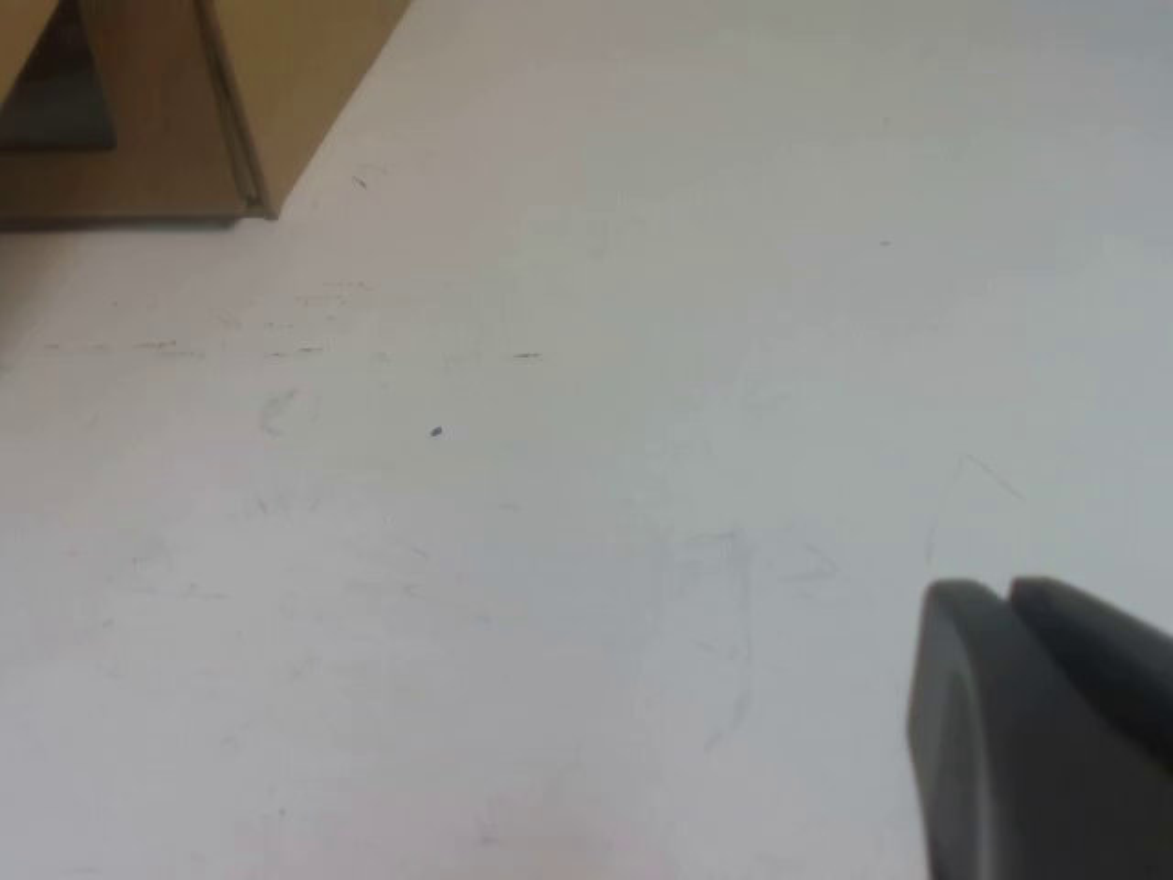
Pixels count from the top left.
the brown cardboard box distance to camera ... 44.2 cm
